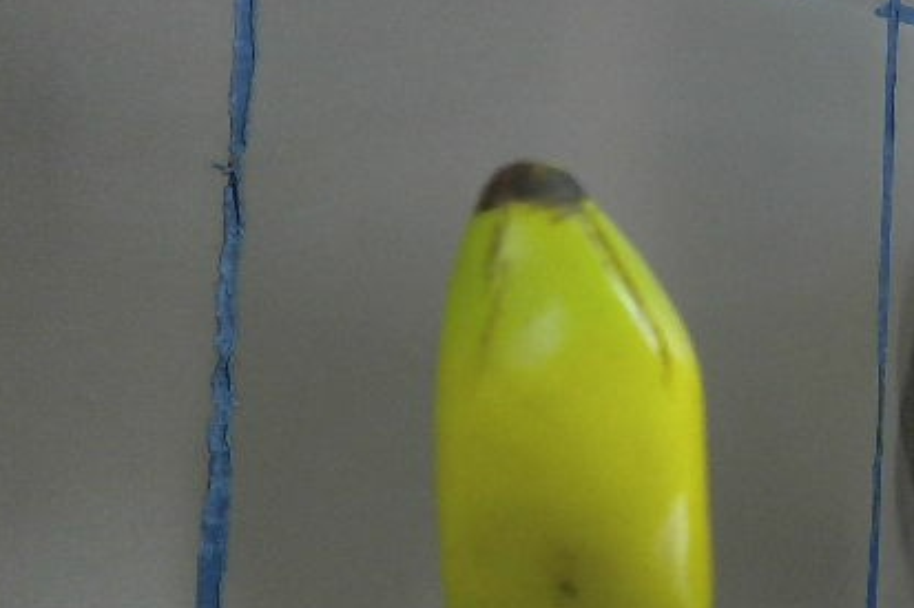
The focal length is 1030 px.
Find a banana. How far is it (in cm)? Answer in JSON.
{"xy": [572, 418], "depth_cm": 12.0}
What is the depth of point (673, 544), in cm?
11.8
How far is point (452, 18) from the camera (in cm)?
39.2
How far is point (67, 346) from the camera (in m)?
0.304
